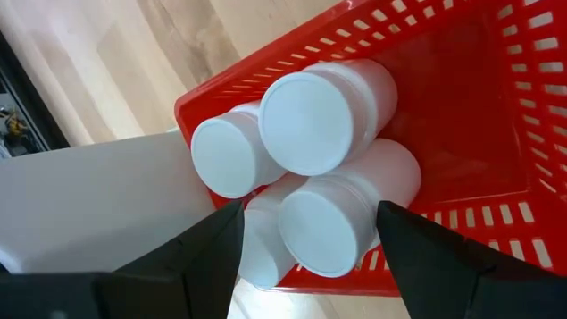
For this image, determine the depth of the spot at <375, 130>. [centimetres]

11 cm

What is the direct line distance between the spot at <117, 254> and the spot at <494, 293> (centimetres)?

12 cm

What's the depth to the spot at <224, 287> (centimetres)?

8 cm

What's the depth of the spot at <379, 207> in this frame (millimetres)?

102 mm

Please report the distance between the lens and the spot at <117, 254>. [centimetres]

12 cm

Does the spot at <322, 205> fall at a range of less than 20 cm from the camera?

yes

